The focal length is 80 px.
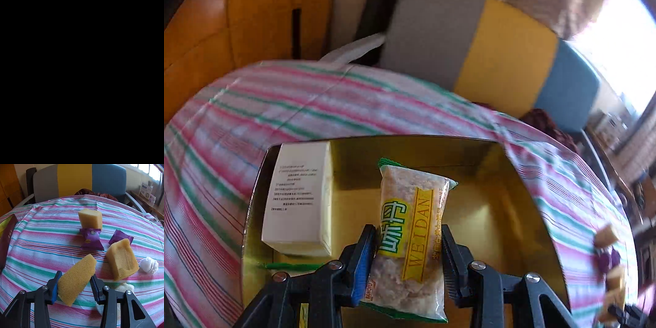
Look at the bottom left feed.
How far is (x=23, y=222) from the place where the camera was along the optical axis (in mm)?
267

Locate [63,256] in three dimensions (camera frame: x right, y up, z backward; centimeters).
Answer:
(-4.5, -2.6, -18.0)

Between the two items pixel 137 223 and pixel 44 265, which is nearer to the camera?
pixel 44 265

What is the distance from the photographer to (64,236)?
0.218m

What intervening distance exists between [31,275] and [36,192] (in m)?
1.080

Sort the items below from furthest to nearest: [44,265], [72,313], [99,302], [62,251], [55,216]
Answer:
[55,216] → [62,251] → [44,265] → [72,313] → [99,302]

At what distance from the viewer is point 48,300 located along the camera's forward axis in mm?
54

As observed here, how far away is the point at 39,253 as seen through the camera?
0.182 meters

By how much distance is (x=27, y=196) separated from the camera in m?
0.967

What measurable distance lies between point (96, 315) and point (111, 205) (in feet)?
1.371

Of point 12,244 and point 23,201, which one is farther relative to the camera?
point 23,201

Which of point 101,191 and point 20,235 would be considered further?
point 101,191

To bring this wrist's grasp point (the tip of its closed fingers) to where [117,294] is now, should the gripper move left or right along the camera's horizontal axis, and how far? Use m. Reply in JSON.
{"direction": "right", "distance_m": 0.051}

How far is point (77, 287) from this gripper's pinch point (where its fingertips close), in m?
0.041

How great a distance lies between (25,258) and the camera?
0.171 metres

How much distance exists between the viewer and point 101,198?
0.351 m

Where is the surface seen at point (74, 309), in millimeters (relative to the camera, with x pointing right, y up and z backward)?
(-11, -121, -112)

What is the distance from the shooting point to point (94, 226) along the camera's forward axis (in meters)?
0.202

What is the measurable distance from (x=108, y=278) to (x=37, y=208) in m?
0.444

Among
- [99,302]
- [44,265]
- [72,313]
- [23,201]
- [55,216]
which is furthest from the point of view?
[23,201]

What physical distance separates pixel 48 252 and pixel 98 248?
12.6 centimetres

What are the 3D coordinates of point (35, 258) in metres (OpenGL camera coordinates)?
(-0.121, -0.030, -0.174)

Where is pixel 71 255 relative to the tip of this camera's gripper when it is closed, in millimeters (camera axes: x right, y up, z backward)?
(-15, 24, -58)

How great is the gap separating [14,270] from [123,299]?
24.6 centimetres

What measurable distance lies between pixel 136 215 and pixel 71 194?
2.327 ft

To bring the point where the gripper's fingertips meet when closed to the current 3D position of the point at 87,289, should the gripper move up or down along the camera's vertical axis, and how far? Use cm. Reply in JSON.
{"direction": "down", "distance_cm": 3.9}

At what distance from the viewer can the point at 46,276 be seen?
0.149m
